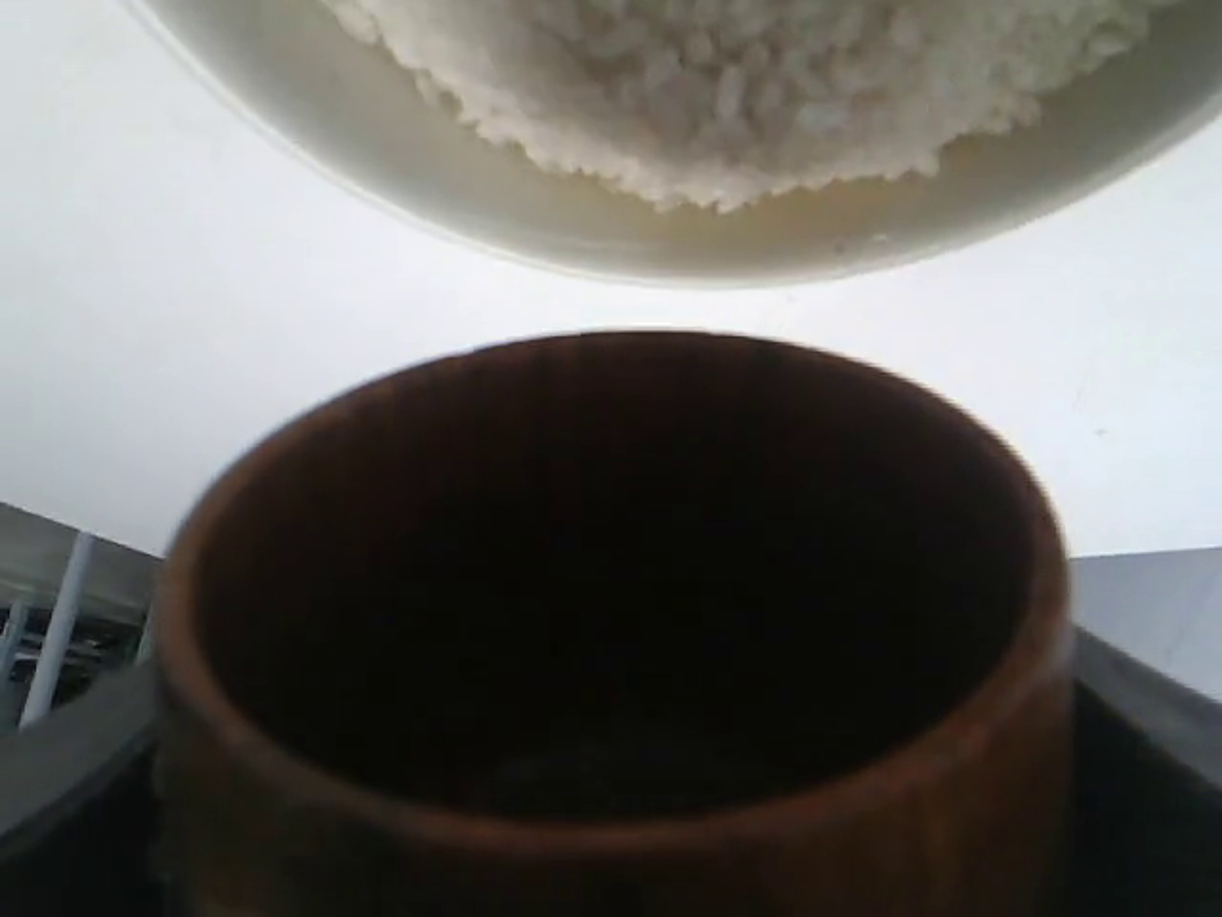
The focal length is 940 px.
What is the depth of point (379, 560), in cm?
10.7
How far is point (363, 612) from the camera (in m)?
0.107
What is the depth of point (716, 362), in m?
0.109
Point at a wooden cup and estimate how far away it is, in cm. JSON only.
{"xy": [573, 858], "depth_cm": 5.5}
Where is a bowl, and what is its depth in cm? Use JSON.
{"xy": [476, 190], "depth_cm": 13.7}
